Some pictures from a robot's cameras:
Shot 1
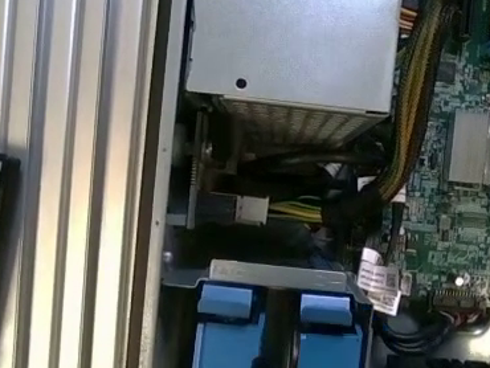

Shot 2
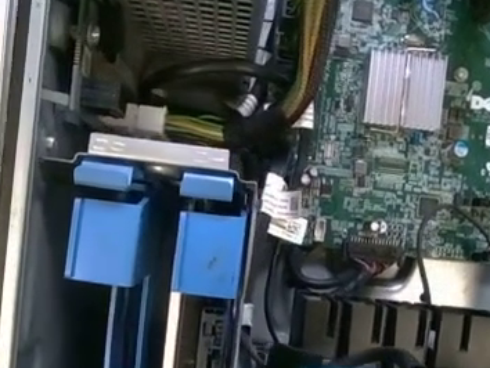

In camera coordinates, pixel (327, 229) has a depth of 314 mm.
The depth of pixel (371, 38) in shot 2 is 320 mm.
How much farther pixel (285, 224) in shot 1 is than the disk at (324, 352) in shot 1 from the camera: 75 mm.
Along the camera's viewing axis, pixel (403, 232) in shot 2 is 315 mm out.
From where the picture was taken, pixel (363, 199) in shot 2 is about 316 mm away.
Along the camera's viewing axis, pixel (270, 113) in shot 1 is 181 mm out.
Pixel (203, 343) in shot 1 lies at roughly 169 mm from the camera.
